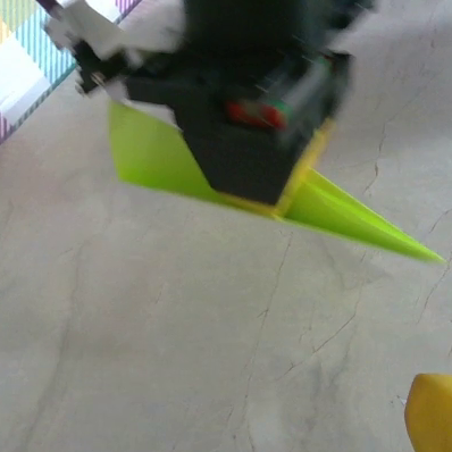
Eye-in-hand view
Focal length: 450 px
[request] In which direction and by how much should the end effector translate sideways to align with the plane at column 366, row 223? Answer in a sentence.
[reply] Laterally, the plane at column 366, row 223 lies away from the gripper tips by 0.086 meters to the right.
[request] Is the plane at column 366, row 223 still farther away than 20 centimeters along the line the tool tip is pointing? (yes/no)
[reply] no
